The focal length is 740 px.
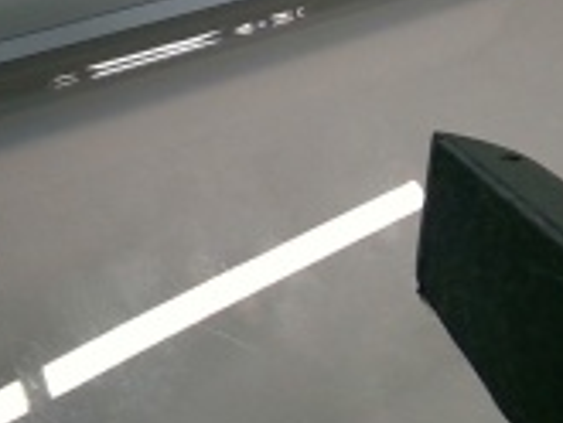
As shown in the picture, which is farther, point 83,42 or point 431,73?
point 431,73

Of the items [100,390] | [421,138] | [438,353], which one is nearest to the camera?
[100,390]

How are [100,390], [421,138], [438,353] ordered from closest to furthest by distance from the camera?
[100,390] < [438,353] < [421,138]

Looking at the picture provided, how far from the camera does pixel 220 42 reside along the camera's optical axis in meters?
0.160

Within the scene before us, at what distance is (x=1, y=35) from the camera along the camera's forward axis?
13.8cm

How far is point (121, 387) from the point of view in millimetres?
118

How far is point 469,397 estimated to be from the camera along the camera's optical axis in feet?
0.446

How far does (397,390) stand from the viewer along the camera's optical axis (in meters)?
0.133

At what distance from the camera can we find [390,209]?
0.496 ft

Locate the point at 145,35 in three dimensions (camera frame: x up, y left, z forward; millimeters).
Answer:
(37, 29, 153)

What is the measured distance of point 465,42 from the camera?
18.2 cm

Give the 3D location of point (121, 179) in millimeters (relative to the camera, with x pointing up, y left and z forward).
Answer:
(6, 30, 136)

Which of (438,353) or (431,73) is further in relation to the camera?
(431,73)

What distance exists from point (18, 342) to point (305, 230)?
0.056 m

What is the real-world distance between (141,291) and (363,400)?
0.040 metres

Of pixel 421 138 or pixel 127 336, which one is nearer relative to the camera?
pixel 127 336

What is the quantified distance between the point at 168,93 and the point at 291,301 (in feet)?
0.160

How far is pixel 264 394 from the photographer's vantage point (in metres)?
0.125

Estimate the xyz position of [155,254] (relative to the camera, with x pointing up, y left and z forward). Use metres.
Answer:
(-0.008, 0.023, 0.131)

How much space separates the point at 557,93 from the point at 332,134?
0.191ft

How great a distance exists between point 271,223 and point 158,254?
0.074 feet

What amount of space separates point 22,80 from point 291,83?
0.057 meters

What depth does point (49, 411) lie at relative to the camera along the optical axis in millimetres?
112
